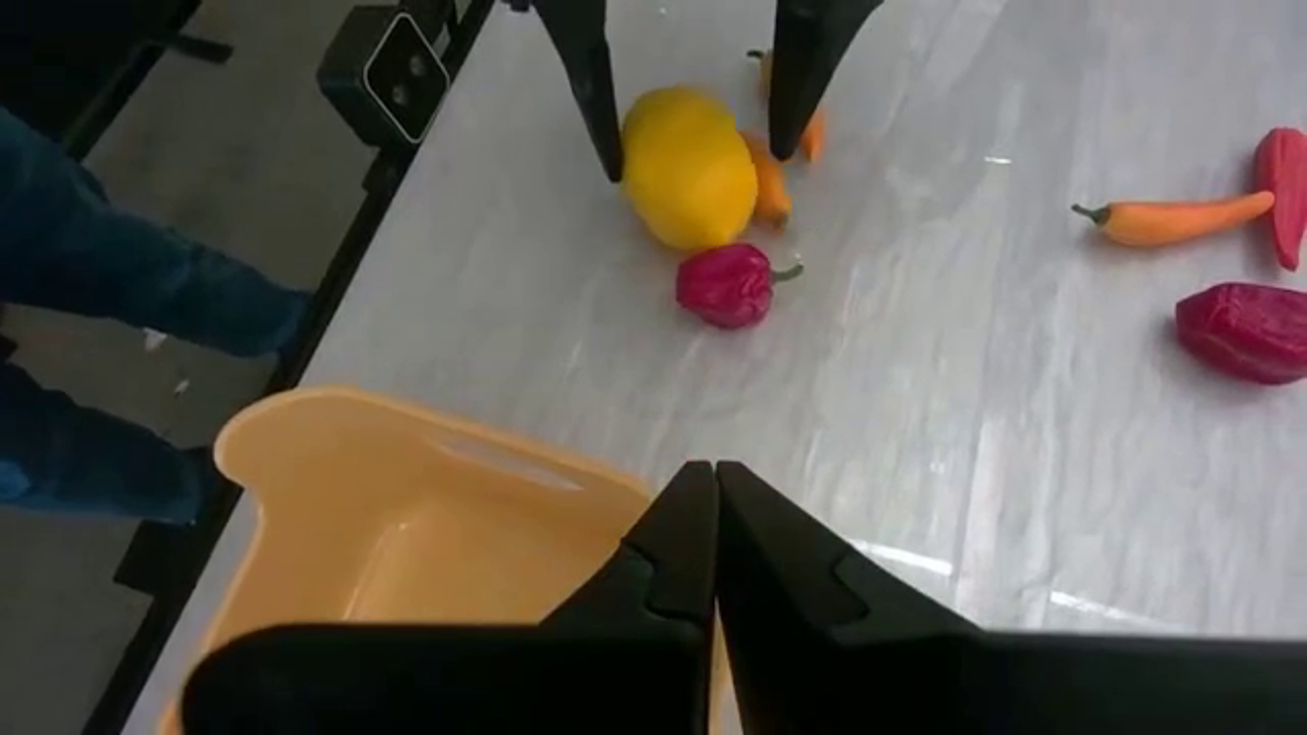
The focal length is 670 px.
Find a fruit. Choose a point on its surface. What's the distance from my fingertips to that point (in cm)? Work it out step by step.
Where the fingertips would meet: at (718, 484), depth ≈ 10.9 cm
Fruit: at (687, 176), depth ≈ 23.6 cm
Forward = object depth − fingertip depth = 23.6 − 10.9 = 12.7 cm
Right of the fingertips ≈ 0.1 cm
Down from the fingertips ≈ -8.8 cm
Total distance = √(forward² + right² + down²) = √(12.7² + 0.1² + (-8.8)²) = 15.5 cm
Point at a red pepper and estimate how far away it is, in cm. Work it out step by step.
Location: (723, 276)
Edge pixels: (681, 263), (771, 301)
Size in pixels = √((771 − 681)² + (301 − 263)²) = 98 px
Actual size ≈ 3.6 cm
Depth = focal length × actual size ÷ size in pixels = 670 × 3.6 ÷ 98 = 24.6 cm
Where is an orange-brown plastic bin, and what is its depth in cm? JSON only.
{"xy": [438, 521], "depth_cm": 24.2}
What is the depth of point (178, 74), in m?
1.696
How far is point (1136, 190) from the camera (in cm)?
25.1
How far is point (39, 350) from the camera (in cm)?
140.5
